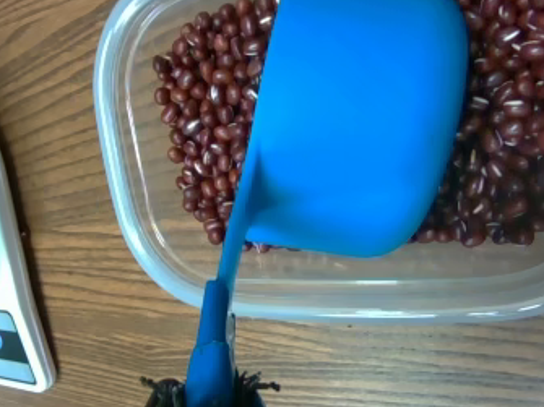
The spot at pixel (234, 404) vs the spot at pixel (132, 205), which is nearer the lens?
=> the spot at pixel (234, 404)
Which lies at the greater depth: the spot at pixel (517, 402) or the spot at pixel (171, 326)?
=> the spot at pixel (171, 326)
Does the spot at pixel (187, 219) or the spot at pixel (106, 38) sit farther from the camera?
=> the spot at pixel (187, 219)
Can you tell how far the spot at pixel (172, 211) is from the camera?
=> 0.201 metres
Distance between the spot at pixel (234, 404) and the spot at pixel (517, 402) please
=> 0.177 metres
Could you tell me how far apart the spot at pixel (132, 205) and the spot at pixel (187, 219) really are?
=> 0.025 metres
